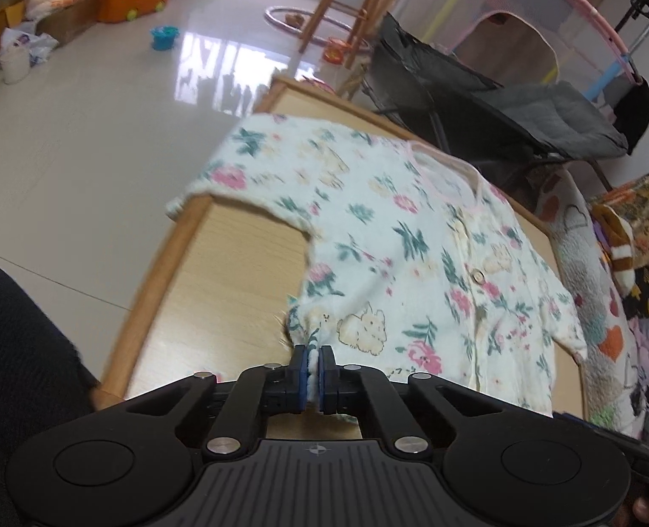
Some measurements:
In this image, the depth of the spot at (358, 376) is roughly 105 mm.
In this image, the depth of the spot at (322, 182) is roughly 256 mm.
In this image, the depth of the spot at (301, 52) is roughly 1516 mm.
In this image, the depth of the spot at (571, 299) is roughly 353 mm.
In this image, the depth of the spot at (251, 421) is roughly 68 mm.
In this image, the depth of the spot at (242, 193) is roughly 215 mm.
